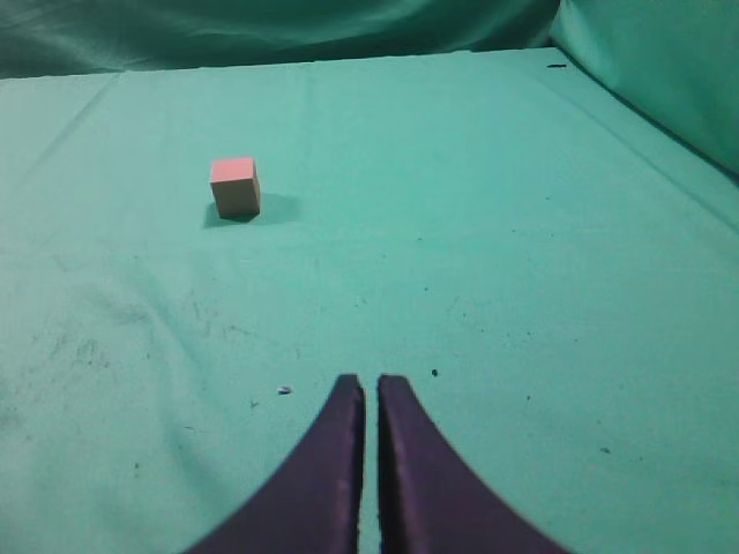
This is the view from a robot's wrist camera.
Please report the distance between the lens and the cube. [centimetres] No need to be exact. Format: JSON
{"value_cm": 40}
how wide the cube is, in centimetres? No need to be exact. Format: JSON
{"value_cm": 3}
